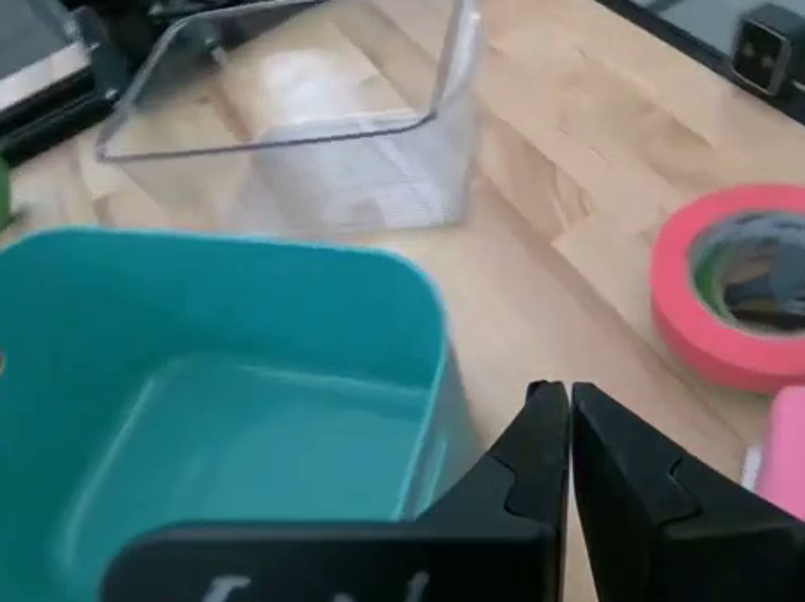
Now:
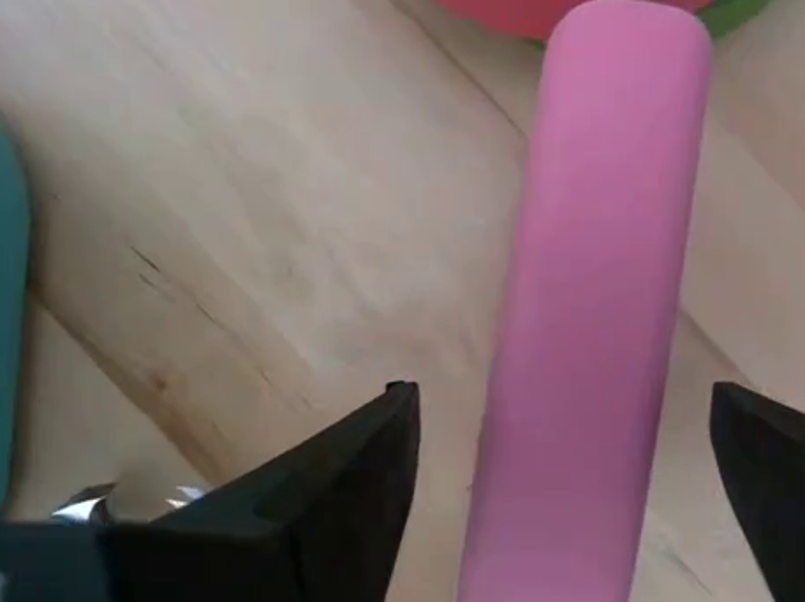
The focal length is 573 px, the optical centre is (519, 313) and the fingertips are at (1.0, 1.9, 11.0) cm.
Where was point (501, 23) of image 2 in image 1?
[737, 383]
